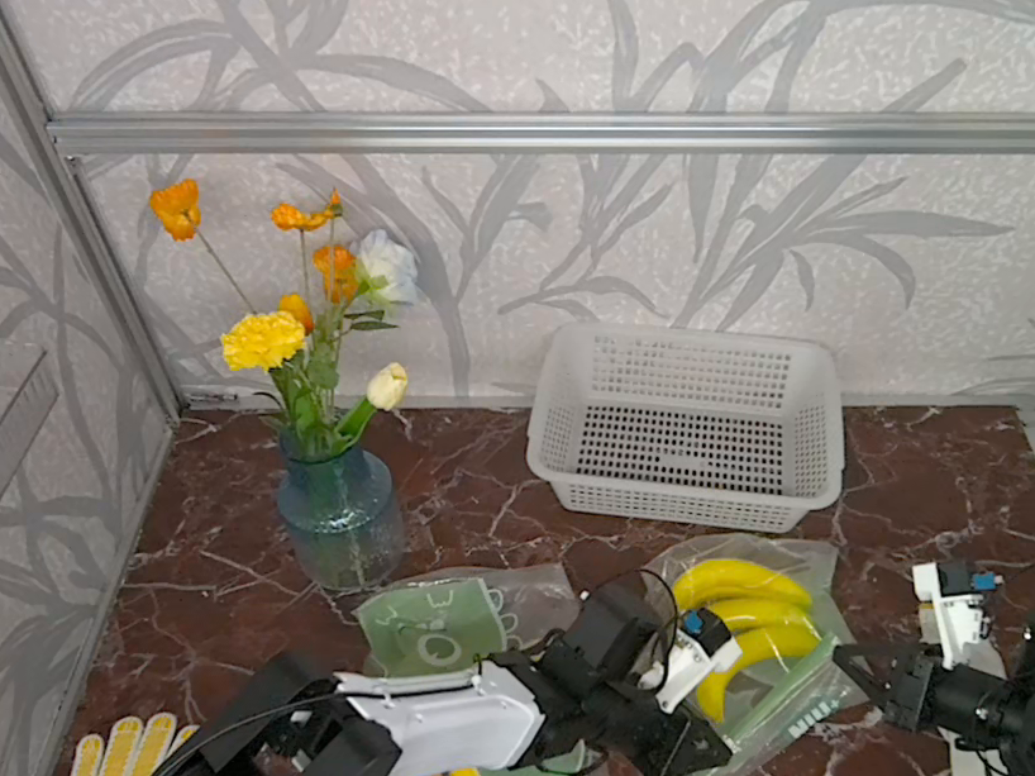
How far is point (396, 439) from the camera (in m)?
1.203
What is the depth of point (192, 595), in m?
1.053
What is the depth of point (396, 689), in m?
0.568
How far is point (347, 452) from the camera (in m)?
0.929
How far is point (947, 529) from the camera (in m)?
1.120
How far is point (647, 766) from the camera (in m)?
0.788
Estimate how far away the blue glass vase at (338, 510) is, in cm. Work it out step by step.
Physical size: about 12.2 cm
Endpoints: (278, 510), (397, 510)
Size in the image = 397 - 278 = 119 px
Focal length: about 930 px
Distance from the camera = focal length * physical size / size in the image = 930 * 12.2 / 119 = 95.3 cm
